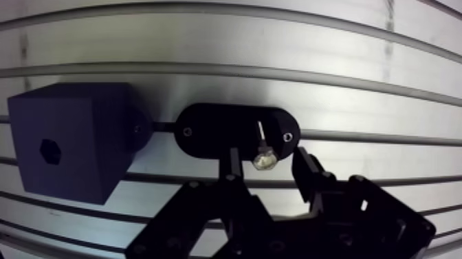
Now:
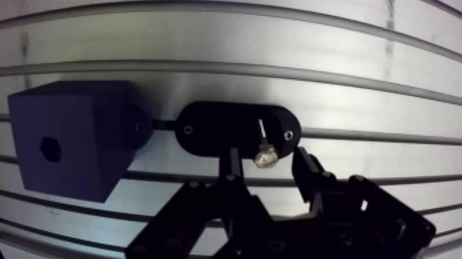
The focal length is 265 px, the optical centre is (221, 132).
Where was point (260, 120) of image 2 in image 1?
[259, 121]
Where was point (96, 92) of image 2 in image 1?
[95, 94]
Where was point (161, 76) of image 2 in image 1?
[161, 78]
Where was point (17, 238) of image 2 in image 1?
[17, 239]
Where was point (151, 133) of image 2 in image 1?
[150, 136]
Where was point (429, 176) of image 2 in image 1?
[428, 177]
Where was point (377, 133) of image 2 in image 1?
[376, 134]
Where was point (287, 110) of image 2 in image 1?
[286, 112]
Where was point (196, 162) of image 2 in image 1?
[196, 163]
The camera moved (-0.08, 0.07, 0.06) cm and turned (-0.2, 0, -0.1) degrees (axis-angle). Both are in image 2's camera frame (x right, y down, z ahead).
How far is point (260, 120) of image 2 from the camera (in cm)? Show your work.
Match in image 1: (259, 121)
Lens distortion: small
Without the rotation = (259, 121) rotated by (0.2, 0, 0.1) degrees = (259, 120)
Disparity in x = 259 - 260 = -1 px, too small to triangulate
Depth ≈ 20.6 cm
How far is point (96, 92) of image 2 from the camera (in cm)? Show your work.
Match in image 1: (95, 94)
Lens distortion: too large to triangulate
Depth ≈ 15.3 cm
